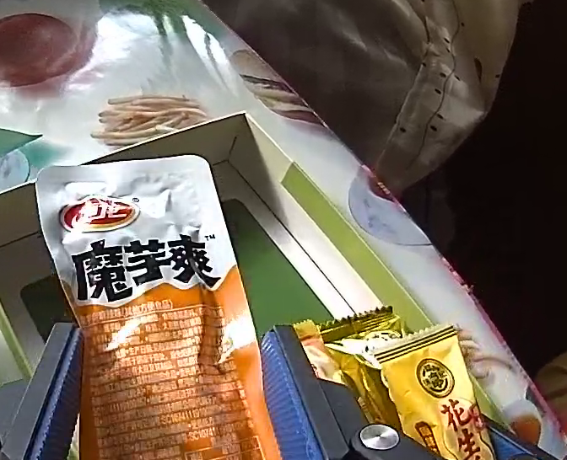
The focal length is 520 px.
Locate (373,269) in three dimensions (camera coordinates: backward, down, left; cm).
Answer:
(-22.9, 1.7, -4.0)

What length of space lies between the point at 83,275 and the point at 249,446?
0.061 m

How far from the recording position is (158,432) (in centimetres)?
11.2

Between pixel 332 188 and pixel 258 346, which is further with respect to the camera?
pixel 332 188

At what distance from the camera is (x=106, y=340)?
0.394 ft

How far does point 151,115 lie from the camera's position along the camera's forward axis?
28.3 cm

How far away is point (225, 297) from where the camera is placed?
13.5 centimetres

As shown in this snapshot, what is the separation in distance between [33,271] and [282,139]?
6.38 inches

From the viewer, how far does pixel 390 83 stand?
1.917 feet

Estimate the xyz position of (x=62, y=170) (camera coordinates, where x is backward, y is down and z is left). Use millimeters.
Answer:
(-141, -17, 64)

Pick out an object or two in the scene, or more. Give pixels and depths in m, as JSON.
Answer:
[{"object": "orange konjac pouch", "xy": [169, 359], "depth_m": 0.122}]

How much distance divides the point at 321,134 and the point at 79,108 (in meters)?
0.146

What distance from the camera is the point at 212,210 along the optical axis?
14.8cm

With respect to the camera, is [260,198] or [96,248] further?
[260,198]

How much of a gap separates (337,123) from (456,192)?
0.341 metres

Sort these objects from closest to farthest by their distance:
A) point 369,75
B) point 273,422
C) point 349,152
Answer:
point 273,422
point 349,152
point 369,75

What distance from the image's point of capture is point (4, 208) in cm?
18.3

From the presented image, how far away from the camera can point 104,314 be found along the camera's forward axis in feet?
0.404
